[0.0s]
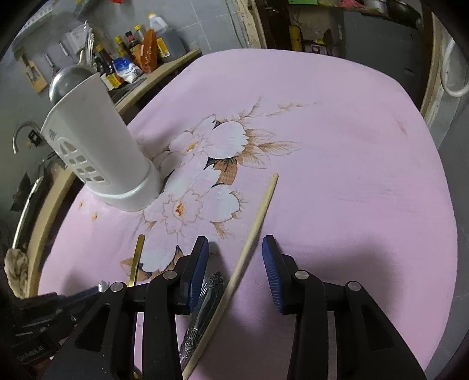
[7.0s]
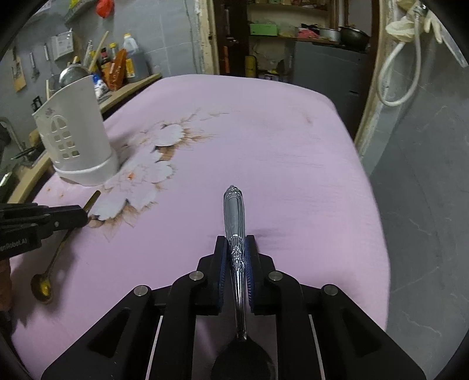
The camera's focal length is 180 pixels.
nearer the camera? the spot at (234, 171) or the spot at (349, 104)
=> The spot at (234, 171) is closer.
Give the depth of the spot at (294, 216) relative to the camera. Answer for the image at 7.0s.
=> About 13.5 cm.
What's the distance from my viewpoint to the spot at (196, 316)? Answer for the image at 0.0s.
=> I'd estimate 10.1 cm.
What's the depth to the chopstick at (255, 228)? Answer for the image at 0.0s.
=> 12.4 cm.
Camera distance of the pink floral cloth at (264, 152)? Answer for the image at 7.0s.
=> Approximately 18.8 cm.
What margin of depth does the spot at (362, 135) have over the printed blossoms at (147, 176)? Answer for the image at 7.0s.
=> It's 46.4 cm farther away.
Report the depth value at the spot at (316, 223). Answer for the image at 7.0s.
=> I'd say 12.8 cm.
